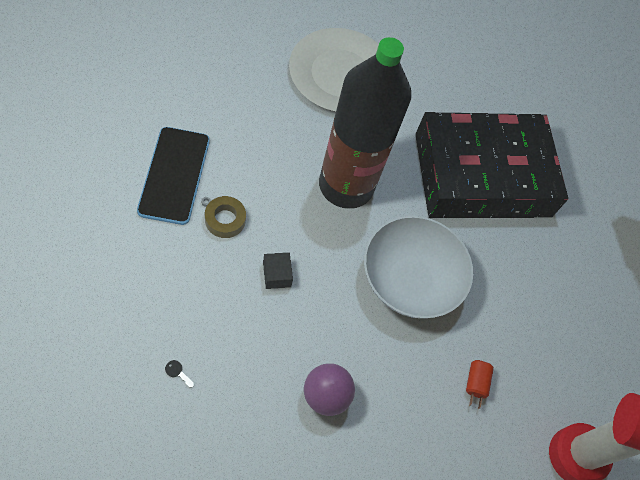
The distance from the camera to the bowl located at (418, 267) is 105.2 cm.
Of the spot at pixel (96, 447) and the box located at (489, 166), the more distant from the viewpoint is the box located at (489, 166).
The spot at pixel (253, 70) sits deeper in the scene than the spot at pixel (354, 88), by 30.4 cm.
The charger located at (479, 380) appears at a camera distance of 96.7 cm.
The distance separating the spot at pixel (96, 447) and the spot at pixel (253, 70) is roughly 63.4 cm.
